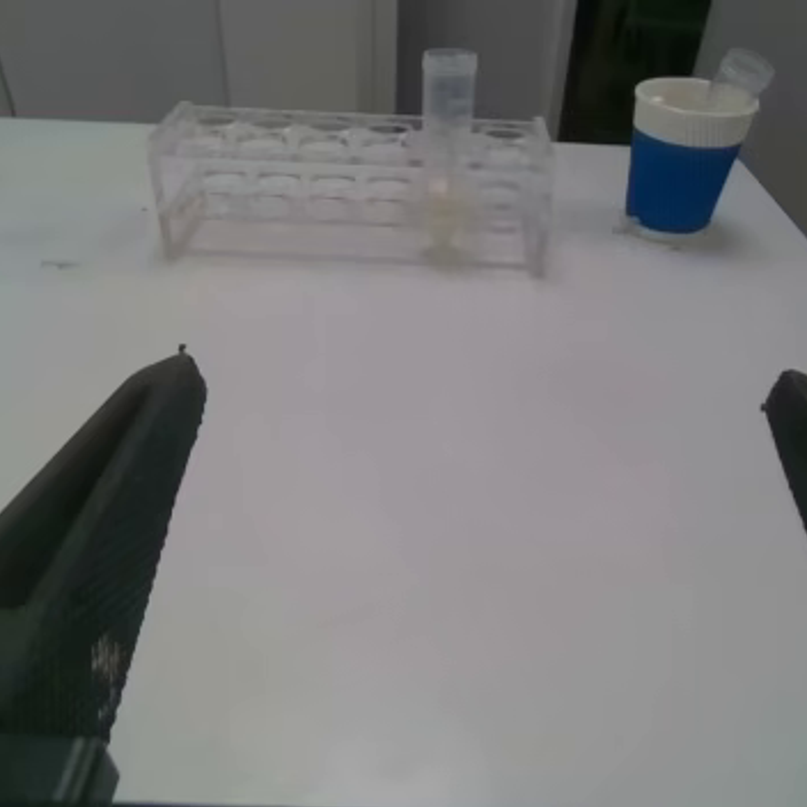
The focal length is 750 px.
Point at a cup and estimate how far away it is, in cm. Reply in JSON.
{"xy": [691, 124], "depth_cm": 45.5}
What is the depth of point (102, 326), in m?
0.405
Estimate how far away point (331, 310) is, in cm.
42.6
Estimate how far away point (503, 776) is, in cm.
22.3
